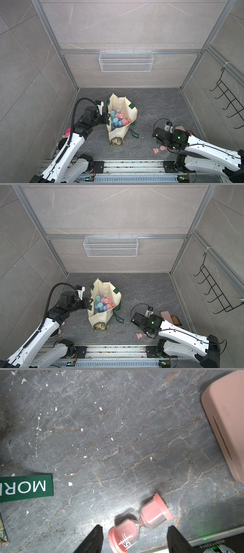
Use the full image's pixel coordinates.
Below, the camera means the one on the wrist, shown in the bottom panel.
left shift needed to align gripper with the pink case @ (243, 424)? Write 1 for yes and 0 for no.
0

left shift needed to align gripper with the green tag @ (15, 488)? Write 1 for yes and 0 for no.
1

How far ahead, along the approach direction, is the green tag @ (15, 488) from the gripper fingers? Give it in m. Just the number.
0.087

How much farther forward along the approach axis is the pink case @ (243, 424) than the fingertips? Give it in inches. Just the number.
4.7

